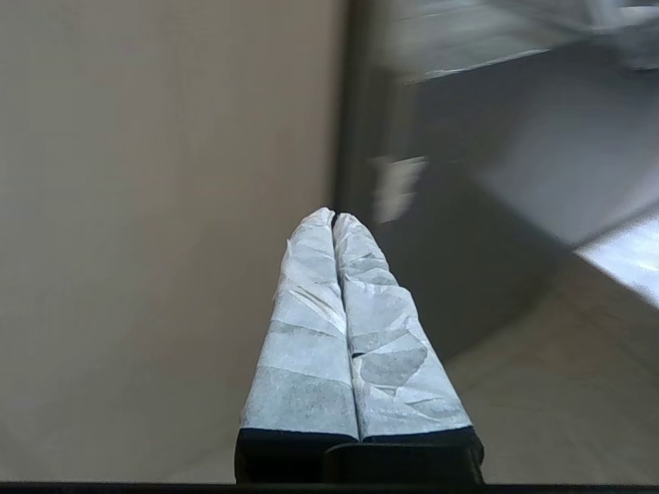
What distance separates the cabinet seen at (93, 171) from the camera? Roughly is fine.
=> 39cm
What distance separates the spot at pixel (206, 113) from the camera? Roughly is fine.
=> 41cm
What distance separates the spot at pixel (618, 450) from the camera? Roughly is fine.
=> 102cm
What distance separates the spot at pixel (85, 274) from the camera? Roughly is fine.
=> 45cm
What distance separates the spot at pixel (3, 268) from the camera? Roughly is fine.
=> 40cm
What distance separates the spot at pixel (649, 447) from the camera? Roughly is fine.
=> 103cm
